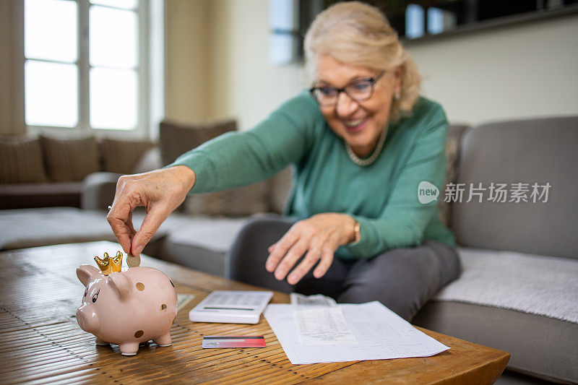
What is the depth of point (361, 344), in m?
0.607
